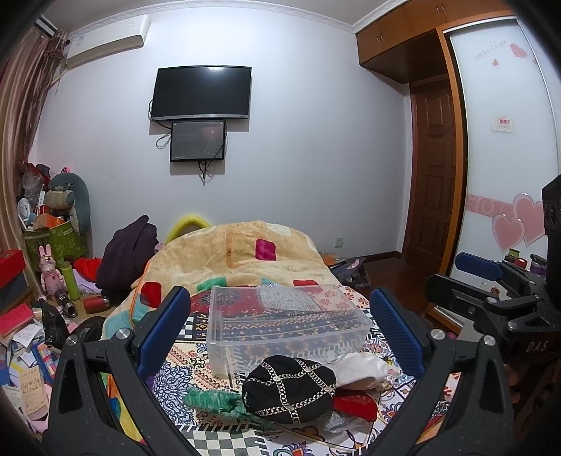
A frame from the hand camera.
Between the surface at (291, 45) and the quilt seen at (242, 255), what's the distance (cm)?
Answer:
179.8 centimetres
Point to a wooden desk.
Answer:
I don't see the wooden desk anywhere in the frame.
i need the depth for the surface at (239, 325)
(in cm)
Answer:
38.6 centimetres
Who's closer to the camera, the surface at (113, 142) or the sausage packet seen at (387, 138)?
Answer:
I can't see the sausage packet here.
